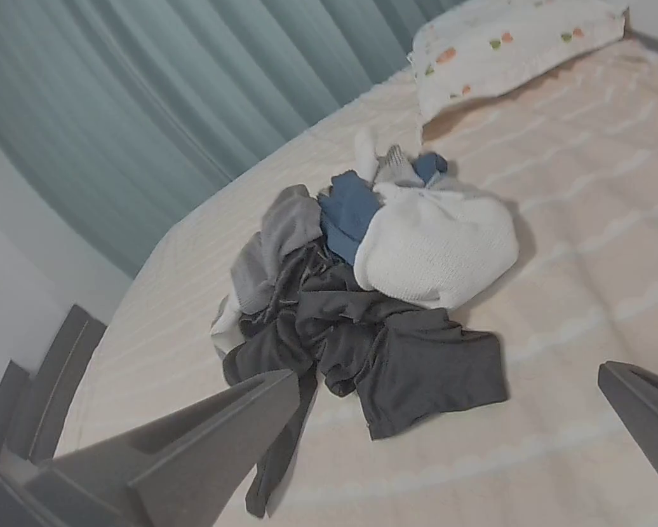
### Please tell me the depth of the surface at <339, 70> as seen from the camera. (in cm)
138.0

### Estimate the distance between the camera and the surface at <180, 212>. (in cm)
223.6

### What's the distance to the surface at <570, 102> from the camera position? (in cm)
35.3

### Work out how far the surface at <228, 128> is from the camera's viewpoint. (in cm)
171.5

### Which of the two, the surface at <242, 223> or the surface at <636, 74>, is further from the camera?
surface at <242, 223>

